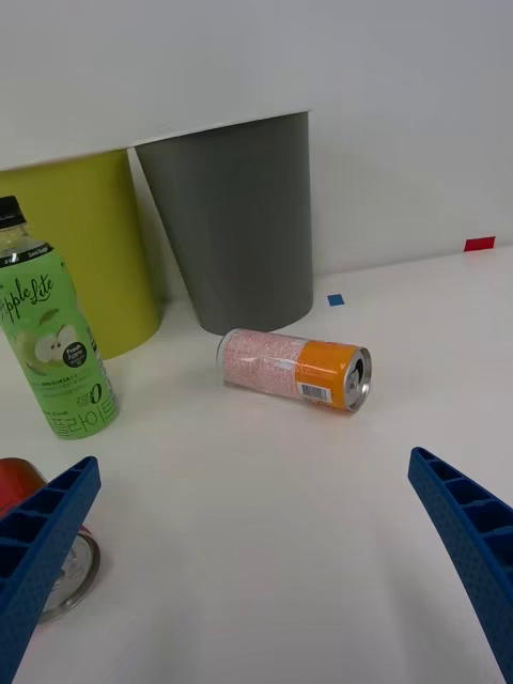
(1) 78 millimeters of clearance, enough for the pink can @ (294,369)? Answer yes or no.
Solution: Yes
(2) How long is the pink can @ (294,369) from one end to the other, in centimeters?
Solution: 14 centimeters
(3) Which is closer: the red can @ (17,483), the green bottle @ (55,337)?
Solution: The red can
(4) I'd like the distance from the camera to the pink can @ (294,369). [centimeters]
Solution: 35 centimeters
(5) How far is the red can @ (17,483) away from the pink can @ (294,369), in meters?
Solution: 0.21 meters
